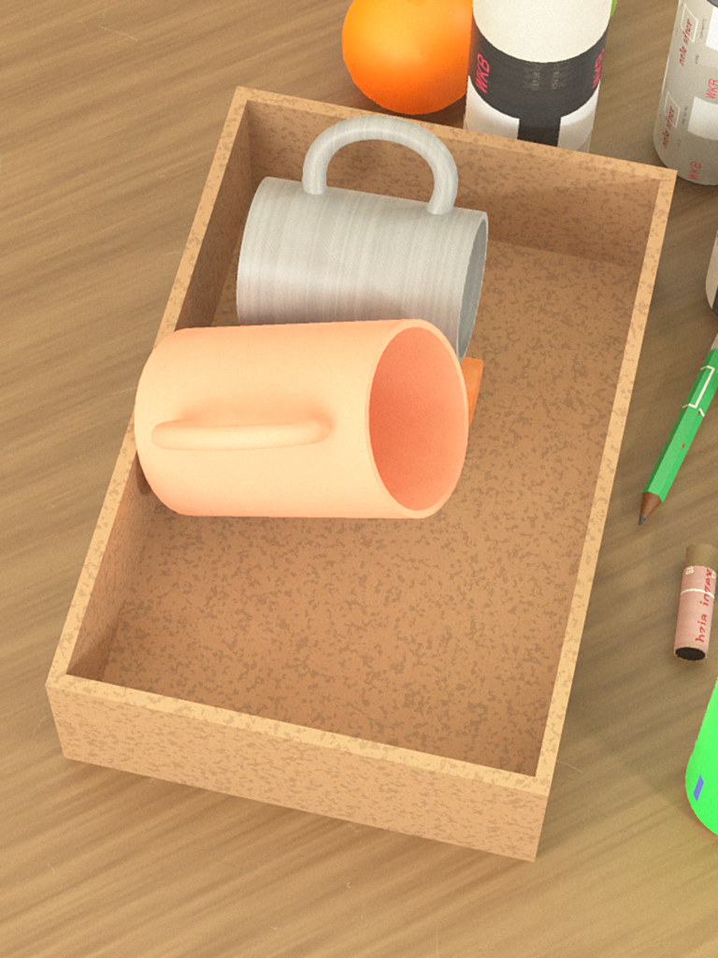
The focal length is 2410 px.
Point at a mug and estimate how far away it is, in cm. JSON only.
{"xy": [304, 420], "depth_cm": 92.6}
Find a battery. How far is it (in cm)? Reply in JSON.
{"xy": [696, 602], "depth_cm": 102.6}
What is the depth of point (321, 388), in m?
0.941
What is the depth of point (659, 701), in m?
1.020
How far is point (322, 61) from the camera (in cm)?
118.0
